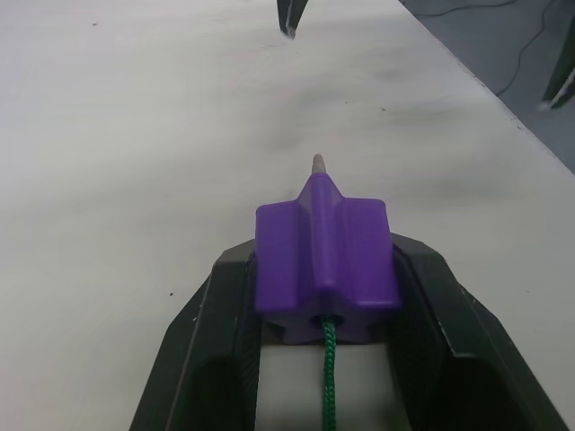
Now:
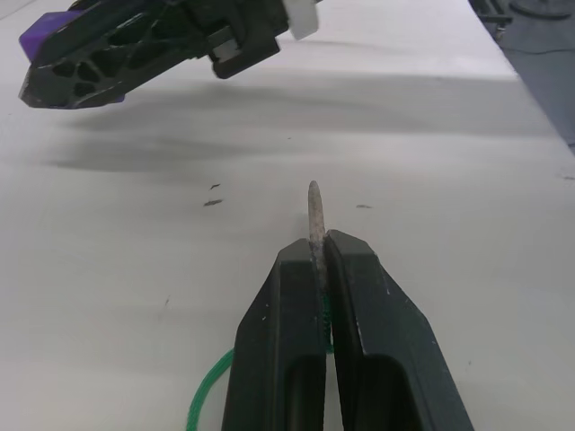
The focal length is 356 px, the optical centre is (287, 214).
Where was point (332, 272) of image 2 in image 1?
on the gripper
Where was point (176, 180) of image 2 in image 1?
out of view
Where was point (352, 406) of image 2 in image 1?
on the gripper
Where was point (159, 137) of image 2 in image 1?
out of view
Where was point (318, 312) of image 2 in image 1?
on the gripper
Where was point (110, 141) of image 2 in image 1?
out of view
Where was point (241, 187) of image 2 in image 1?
out of view
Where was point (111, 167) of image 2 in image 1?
out of view
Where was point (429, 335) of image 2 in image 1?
on the gripper
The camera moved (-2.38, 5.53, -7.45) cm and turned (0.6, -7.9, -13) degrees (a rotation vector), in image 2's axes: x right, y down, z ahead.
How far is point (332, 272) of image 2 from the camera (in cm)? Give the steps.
Match in image 1: it moves with the camera, so can't triangulate
Depth ~ 8.0 cm
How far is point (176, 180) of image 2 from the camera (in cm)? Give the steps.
Match in image 1: out of view, so can't triangulate
Depth ~ 15.7 cm
